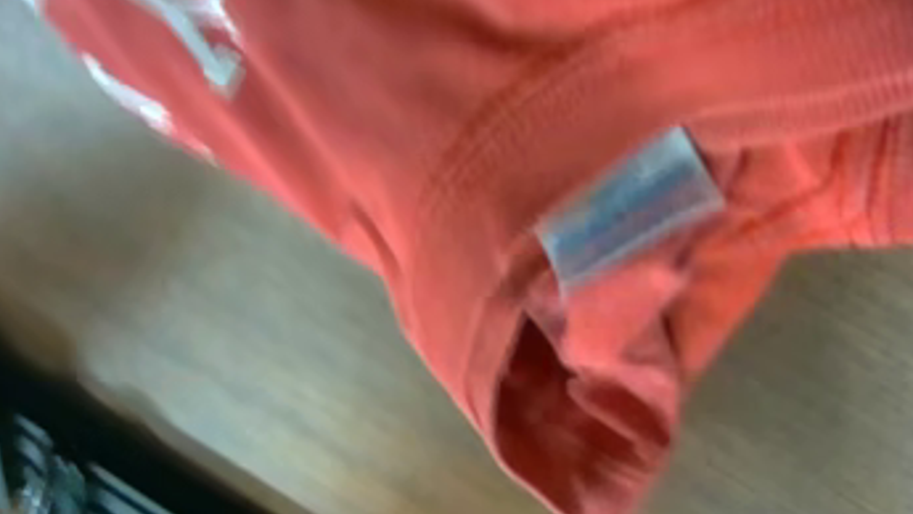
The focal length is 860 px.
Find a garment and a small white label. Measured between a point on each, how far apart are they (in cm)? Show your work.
Garment: pixel (416, 41), depth ≈ 16.2 cm
Small white label: pixel (657, 194), depth ≈ 15.9 cm
Difference across the image ≈ 5.4 cm
Depth difference = 16.2 - 15.9 = 0.3 cm
Straight-line distance = √(difference across the image² + depth difference²) = √(5.4² + 0.3²) = 5.4 cm
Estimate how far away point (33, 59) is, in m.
0.278
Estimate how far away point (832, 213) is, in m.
0.168
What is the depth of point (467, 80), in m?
0.160
